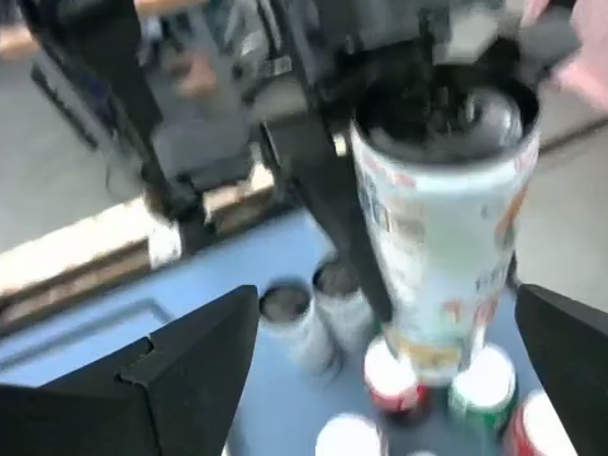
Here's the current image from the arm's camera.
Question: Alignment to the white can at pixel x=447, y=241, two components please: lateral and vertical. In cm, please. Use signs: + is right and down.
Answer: +2.1, -0.8

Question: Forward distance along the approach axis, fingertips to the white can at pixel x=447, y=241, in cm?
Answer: 2.5

